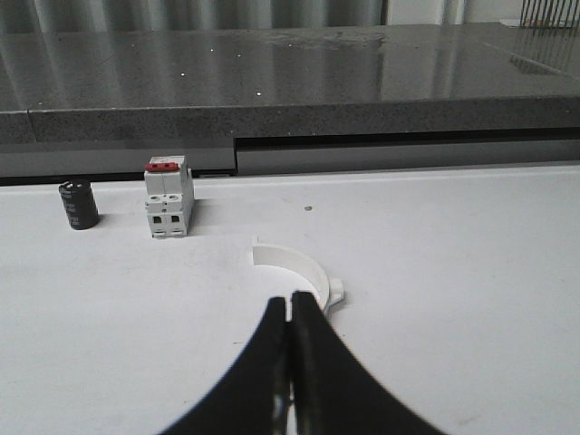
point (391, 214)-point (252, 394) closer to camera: point (252, 394)
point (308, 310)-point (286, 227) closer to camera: point (308, 310)
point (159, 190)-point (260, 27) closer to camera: point (159, 190)
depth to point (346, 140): 58.4cm
